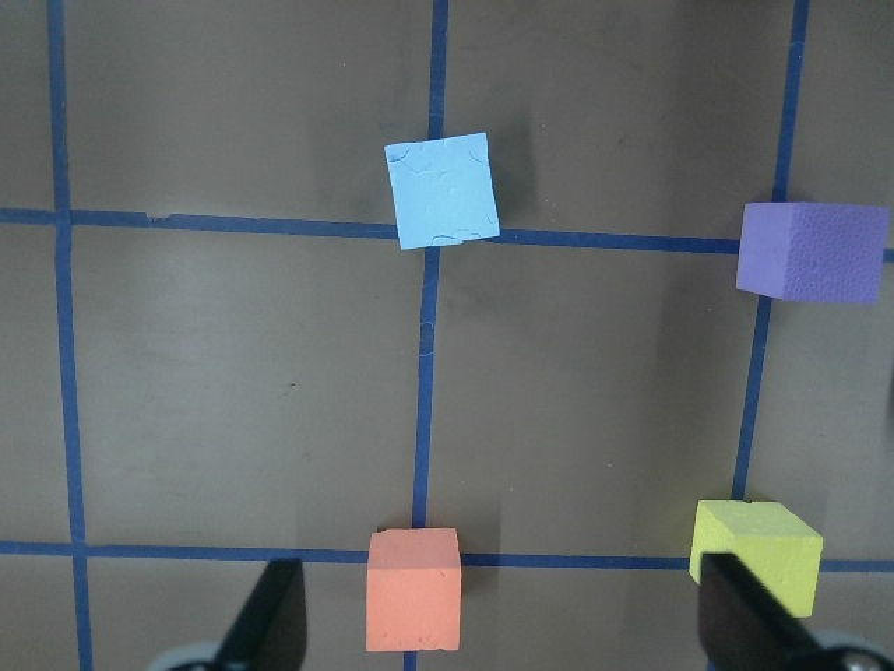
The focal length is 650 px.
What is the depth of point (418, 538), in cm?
45.7
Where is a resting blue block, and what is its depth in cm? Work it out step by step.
Pixel: (442, 188)
Edges: (435, 139), (449, 243)
Size in the image = sqrt((449 - 435)**2 + (243 - 139)**2) = 105 px
True size ~ 5.9 cm
Distance = focal length * true size / size in the image = 650 * 5.9 / 105 = 36.5 cm
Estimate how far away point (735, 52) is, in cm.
42.6
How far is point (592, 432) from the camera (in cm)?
46.8
